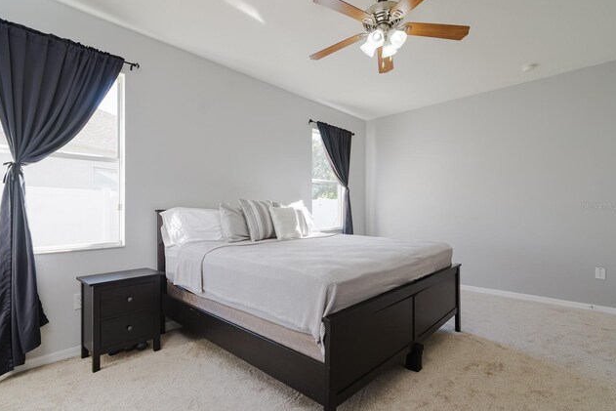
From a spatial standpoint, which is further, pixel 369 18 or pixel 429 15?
pixel 429 15

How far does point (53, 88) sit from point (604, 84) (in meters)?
5.18

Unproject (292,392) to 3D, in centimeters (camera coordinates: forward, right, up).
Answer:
(185, -9, -112)

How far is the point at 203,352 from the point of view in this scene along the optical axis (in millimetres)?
2364

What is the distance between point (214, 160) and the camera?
3.29 m

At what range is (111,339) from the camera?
7.04 feet

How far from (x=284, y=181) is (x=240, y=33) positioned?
1811 mm

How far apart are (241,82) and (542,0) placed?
9.12 feet

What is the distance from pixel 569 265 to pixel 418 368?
2.71 meters

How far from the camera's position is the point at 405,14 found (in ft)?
6.41

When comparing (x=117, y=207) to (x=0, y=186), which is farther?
(x=117, y=207)

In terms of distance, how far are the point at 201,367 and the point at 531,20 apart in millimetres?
3667

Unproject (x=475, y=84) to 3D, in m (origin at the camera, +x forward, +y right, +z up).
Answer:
(3.90, 2.10, 1.51)

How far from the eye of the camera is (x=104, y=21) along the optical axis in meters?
2.52

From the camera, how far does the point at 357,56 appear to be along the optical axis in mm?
3152

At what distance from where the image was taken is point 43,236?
2.30 meters

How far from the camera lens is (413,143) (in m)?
4.90

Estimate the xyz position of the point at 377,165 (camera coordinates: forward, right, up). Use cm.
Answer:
(536, 120, 69)

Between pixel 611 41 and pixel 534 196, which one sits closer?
pixel 611 41

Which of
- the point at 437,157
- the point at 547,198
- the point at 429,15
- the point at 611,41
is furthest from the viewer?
the point at 437,157

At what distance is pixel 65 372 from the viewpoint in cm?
209

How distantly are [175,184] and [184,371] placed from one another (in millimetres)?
1647

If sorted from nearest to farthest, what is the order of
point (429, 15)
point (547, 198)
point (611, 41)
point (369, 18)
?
point (369, 18) → point (429, 15) → point (611, 41) → point (547, 198)
